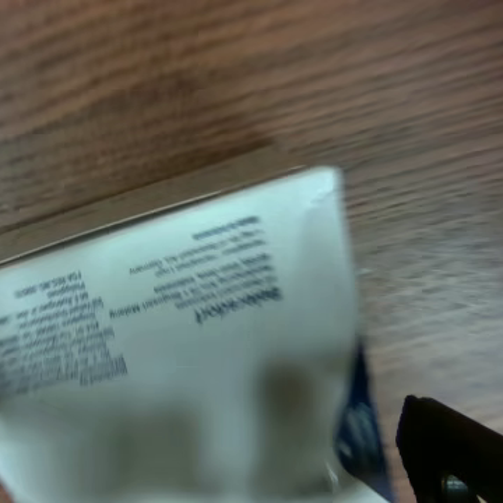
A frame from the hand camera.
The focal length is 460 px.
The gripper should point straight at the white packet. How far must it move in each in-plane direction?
left 0.010 m, up 0.020 m
